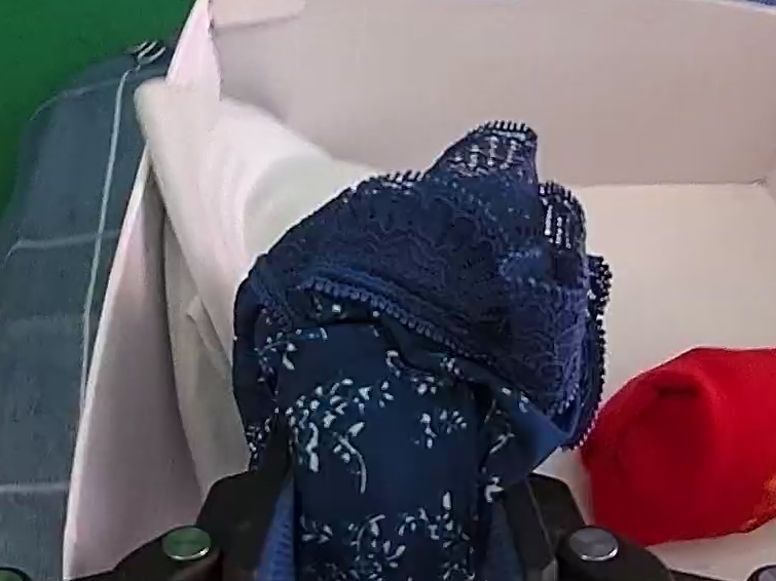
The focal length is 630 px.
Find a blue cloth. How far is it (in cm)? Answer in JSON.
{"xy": [423, 325], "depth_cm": 9.8}
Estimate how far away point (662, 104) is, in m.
0.263
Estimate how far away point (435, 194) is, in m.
0.104
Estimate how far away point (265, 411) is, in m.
0.104
